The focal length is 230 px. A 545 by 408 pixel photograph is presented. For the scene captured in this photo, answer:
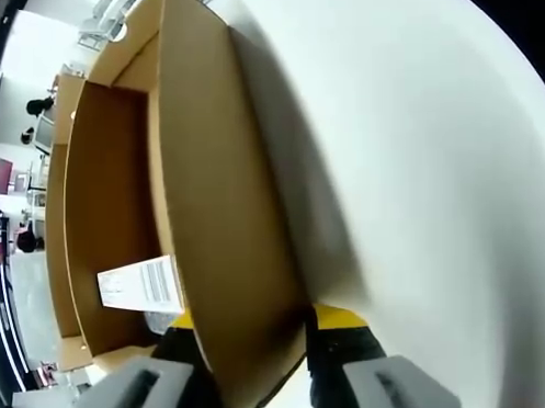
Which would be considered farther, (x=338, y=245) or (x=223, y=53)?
(x=223, y=53)

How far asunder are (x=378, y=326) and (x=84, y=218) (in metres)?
0.24

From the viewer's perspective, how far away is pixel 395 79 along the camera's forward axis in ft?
0.38

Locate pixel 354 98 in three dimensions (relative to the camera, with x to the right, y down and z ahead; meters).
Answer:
(0.052, -0.066, 0.128)

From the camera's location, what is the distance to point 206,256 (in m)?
0.07

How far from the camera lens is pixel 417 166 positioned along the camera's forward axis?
109 millimetres

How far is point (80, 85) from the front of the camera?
6.92 inches

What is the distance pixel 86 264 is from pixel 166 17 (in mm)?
195

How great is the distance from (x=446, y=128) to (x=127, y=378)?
0.589ft

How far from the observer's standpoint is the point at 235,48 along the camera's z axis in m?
0.18

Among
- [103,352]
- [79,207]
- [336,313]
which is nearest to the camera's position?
[336,313]

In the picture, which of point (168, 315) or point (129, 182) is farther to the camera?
point (129, 182)

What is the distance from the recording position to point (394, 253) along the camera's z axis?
112 millimetres

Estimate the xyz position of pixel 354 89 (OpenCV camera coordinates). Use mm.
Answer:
(53, -73, 128)

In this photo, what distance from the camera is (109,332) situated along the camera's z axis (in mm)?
136

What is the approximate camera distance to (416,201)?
0.11m

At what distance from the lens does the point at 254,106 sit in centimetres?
16.3

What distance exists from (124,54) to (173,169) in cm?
21.5

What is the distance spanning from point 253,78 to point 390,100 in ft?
0.35

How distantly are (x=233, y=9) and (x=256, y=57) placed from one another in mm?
105

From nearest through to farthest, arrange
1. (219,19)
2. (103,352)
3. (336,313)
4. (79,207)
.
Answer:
(336,313), (103,352), (79,207), (219,19)

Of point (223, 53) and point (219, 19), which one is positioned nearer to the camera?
point (223, 53)

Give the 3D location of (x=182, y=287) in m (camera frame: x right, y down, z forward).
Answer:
(-0.027, 0.025, 0.063)
